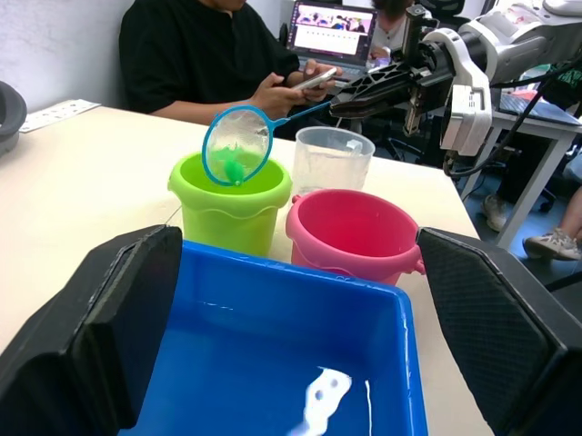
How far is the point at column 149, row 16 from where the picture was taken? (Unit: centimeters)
Estimated at 80.7 cm.
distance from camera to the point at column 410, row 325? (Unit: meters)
The depth is 0.222 m.
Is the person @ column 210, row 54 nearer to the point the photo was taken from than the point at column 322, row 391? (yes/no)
No.
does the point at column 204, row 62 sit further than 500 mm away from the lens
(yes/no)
Yes.
